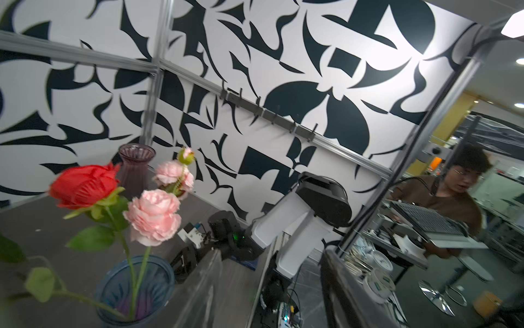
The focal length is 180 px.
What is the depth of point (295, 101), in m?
0.702
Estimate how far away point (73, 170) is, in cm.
25.3
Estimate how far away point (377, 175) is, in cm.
70.6
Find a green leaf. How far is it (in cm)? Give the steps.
Location: (95, 238)
Opposite edges: (87, 227), (92, 250)
Size in pixels = sqrt((92 - 87)^2 + (250 - 227)^2) = 24 px
Real size: about 3.2 cm
Depth = focal length * real size / size in pixels = 180 * 3.2 / 24 = 24.0 cm
